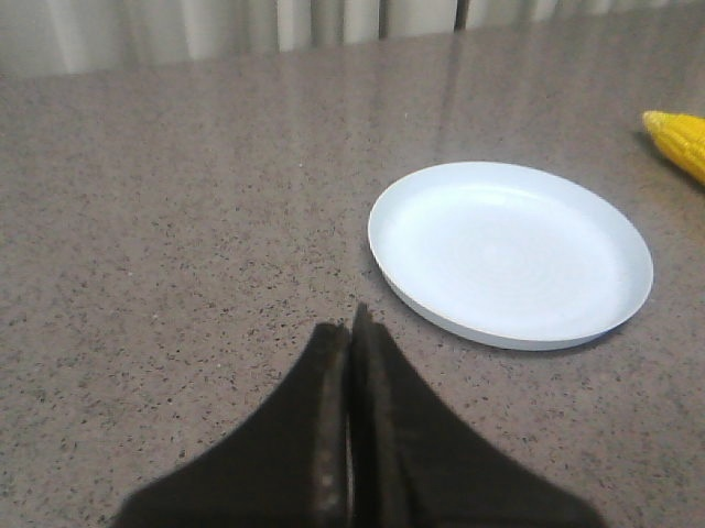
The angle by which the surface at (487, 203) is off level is 9 deg.
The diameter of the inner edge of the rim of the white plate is 17 cm.
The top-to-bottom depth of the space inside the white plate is 2 cm.
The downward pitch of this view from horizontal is 41 deg.
